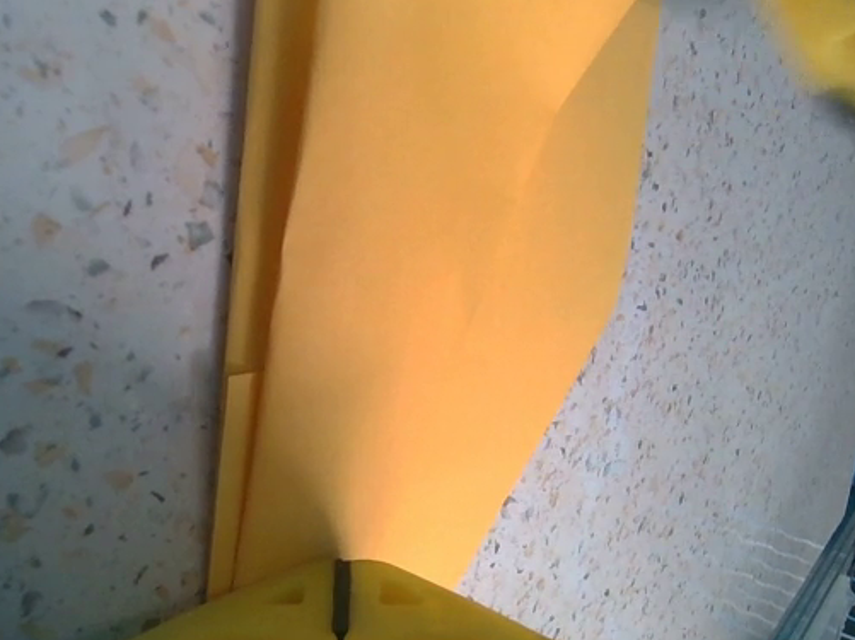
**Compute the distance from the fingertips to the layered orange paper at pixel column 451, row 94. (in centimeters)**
7.0 cm

